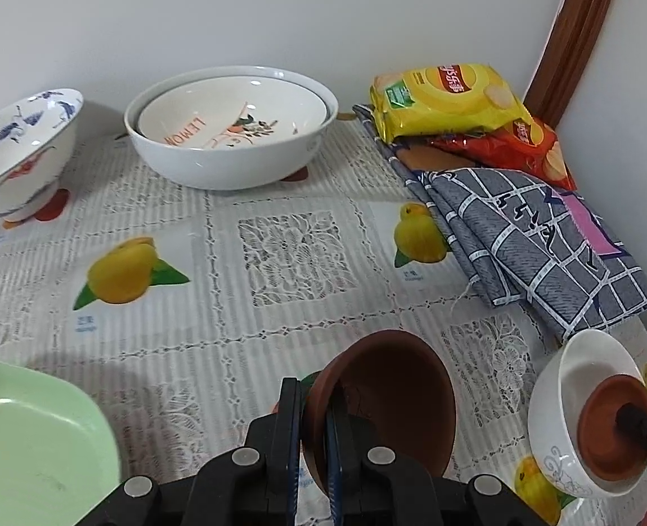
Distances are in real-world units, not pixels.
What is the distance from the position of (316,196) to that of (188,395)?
0.657 feet

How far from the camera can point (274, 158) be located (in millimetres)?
251

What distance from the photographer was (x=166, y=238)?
24.5 centimetres

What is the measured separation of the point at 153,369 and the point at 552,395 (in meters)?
0.244

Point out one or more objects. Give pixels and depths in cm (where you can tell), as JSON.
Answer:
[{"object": "folded checked cloth", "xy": [534, 242]}, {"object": "brown bowl", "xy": [387, 405], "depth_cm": 12.9}, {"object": "green dish", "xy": [16, 472]}, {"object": "blue-patterned bowl", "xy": [5, 151]}, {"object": "white bowl", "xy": [563, 393]}]

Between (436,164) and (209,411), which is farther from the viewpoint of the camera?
(436,164)

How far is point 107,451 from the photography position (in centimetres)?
12.4

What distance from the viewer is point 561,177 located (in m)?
0.352

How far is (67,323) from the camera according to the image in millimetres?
190

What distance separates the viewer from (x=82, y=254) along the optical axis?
0.230m

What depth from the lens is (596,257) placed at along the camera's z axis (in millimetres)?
293

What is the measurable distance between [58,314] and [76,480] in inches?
4.73

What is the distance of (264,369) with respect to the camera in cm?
20.0

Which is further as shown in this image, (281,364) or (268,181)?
(268,181)

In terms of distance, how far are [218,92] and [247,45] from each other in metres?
0.071

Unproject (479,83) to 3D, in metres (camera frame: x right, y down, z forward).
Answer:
(0.178, -0.210, 0.332)

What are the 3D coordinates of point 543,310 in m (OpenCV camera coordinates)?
(0.162, 0.030, 0.215)

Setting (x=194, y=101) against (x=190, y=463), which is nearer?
(x=190, y=463)
